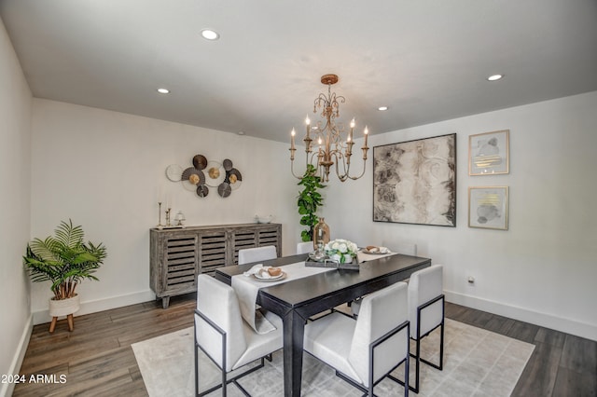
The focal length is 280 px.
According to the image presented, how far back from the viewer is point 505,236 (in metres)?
3.45

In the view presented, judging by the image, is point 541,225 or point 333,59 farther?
point 541,225

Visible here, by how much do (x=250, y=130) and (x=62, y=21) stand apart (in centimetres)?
278

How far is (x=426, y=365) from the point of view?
2395 mm

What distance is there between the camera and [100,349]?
263 cm

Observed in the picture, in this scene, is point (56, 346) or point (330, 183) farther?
point (330, 183)

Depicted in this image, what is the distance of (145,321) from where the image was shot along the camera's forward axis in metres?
3.23

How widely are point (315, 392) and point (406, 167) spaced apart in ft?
11.1

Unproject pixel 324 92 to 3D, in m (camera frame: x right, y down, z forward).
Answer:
(0.27, -1.11, 2.89)

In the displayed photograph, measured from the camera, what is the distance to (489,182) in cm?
355

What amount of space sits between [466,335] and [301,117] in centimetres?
322

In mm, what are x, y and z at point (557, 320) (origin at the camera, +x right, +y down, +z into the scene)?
(2885, 1357, 3066)

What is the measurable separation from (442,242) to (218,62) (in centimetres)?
369

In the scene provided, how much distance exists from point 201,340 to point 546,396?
8.41 feet

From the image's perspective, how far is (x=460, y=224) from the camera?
3.81 metres

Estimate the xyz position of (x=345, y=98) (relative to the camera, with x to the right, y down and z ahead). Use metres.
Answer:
(0.52, -1.11, 3.05)

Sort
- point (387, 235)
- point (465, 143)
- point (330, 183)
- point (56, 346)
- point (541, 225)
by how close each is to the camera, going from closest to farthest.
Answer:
point (56, 346) → point (541, 225) → point (465, 143) → point (387, 235) → point (330, 183)

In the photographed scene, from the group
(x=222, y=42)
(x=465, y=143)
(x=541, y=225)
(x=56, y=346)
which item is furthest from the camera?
(x=465, y=143)

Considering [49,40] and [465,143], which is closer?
[49,40]

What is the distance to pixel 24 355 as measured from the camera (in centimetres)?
250

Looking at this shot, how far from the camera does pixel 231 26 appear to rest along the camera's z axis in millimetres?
1831

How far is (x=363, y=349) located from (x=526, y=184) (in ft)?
10.1

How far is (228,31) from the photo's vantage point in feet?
6.17
